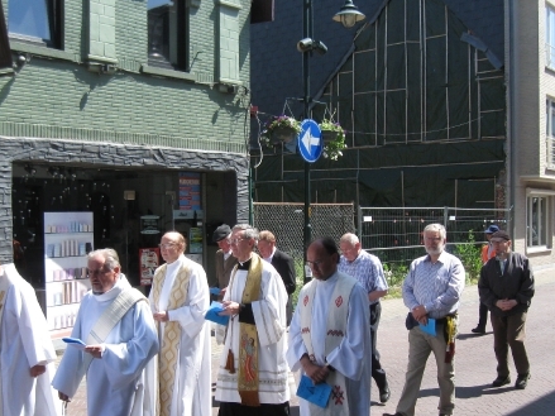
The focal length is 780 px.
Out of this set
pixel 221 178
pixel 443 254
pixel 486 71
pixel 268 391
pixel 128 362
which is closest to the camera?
pixel 128 362

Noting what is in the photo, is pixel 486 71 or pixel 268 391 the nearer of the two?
pixel 268 391

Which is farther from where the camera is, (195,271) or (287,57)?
(287,57)

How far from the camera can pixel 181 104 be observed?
42.0ft

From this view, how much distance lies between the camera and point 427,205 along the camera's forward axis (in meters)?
26.7

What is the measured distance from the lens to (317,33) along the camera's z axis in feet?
98.6

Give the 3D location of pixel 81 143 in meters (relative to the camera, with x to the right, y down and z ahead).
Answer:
(-2.80, -0.92, 11.17)

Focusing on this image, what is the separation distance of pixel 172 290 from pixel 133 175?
654 centimetres

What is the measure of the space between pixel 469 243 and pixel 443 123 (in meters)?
5.98

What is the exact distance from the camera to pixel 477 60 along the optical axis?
26.1 m

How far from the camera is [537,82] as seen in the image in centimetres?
2561

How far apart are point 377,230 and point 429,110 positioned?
9874 mm

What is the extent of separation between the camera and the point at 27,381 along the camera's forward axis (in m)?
6.01

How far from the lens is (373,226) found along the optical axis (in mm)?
18337

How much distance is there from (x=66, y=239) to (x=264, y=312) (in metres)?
6.06

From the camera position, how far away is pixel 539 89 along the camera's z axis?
25.6 meters

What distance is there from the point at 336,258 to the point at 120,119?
7286 millimetres

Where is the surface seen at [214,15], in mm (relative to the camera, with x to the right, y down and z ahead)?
(-1074, -3258, 13387)

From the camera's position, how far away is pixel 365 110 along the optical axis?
2818 cm

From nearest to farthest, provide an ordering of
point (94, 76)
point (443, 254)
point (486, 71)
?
point (443, 254) → point (94, 76) → point (486, 71)

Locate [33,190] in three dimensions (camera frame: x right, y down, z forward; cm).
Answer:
(-349, -25, 1115)

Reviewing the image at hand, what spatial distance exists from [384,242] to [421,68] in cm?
1038

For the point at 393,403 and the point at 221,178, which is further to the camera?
the point at 221,178
